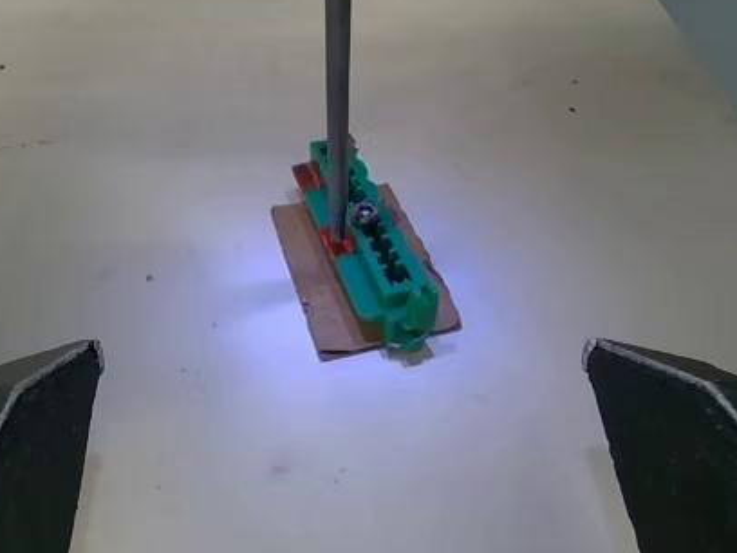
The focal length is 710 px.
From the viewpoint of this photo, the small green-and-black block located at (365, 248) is 13cm away.
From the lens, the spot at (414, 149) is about 17cm away.
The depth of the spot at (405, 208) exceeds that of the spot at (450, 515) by 5cm.
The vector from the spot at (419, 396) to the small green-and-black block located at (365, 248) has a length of 3cm.
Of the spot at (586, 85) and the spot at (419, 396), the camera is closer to the spot at (419, 396).
